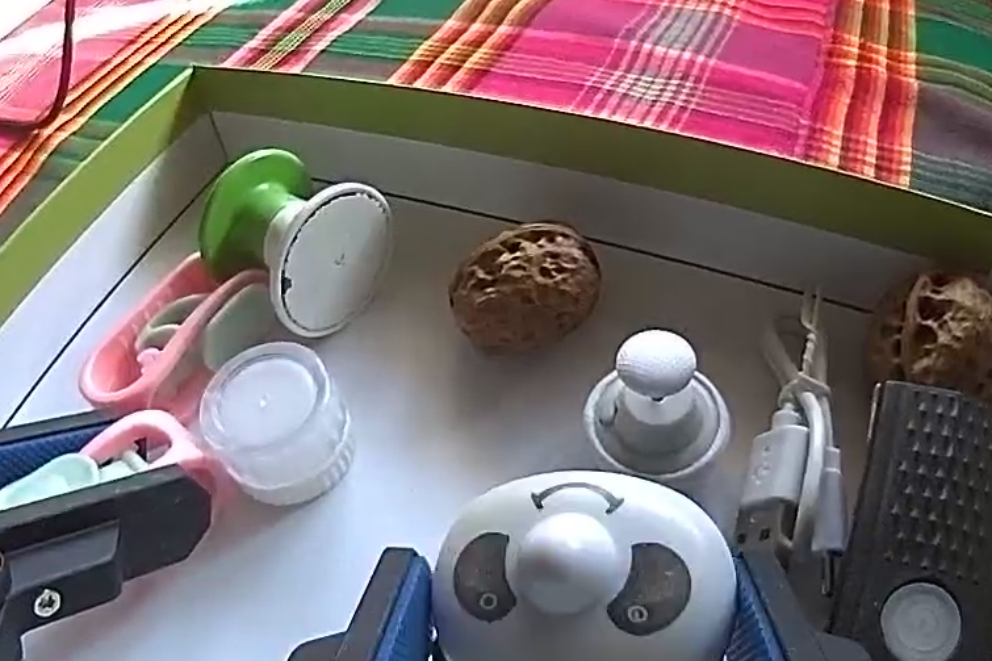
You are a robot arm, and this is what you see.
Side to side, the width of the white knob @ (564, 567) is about 1.5 cm.
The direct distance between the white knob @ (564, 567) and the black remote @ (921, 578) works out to 5.4 cm.
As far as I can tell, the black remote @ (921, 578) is 11.1 cm from the camera.
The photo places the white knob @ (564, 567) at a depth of 10.6 cm.
